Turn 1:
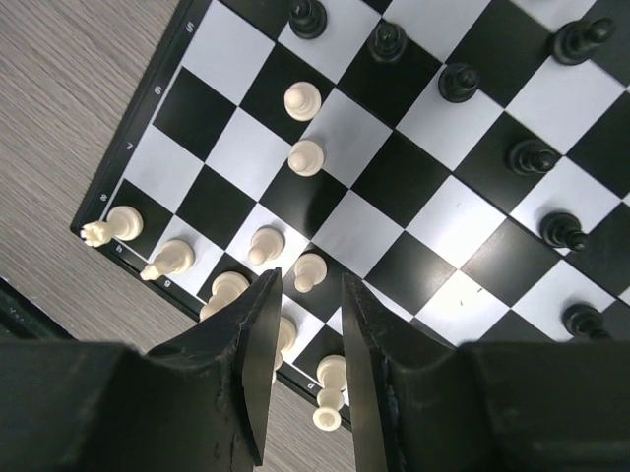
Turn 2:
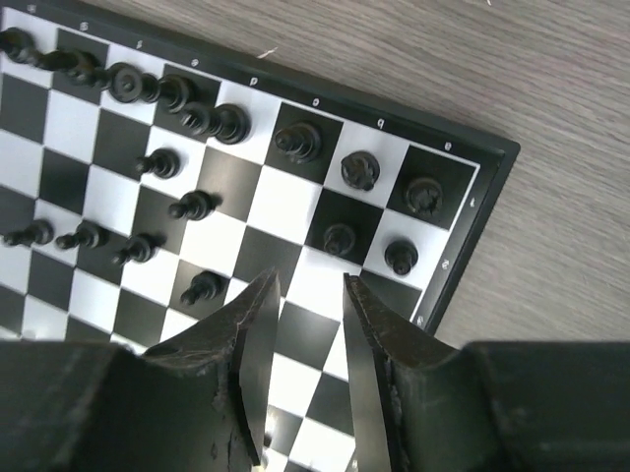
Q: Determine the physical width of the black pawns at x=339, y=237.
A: 1.5cm
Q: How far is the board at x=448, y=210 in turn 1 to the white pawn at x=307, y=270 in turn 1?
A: 6.8cm
